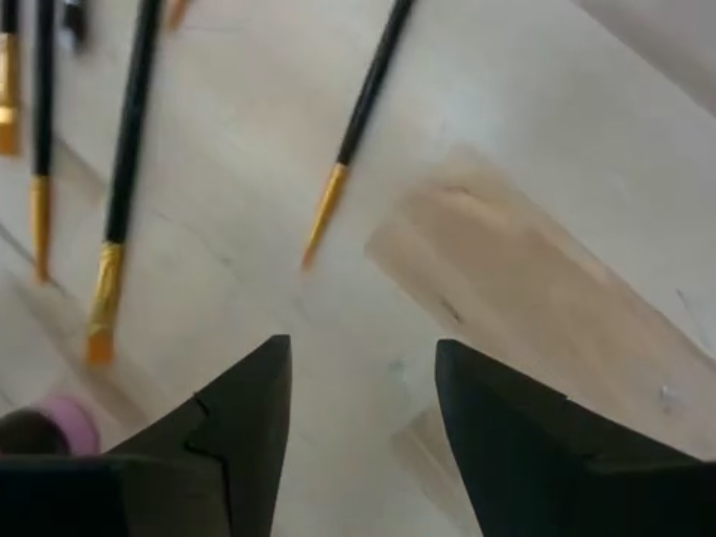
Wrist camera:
Is the gripper more to the left than the thin brush at (6, 72) is?
A. No B. Yes
A. No
How much do I need to move up or down, in my own frame, to center the gripper on the thin brush at (6, 72)?
A. down by 0.065 m B. up by 0.065 m
B. up by 0.065 m
What's the remaining forward stroke to the thin brush at (6, 72)?
A. 0.088 m B. 0.295 m C. 0.162 m D. 0.048 m
A. 0.088 m
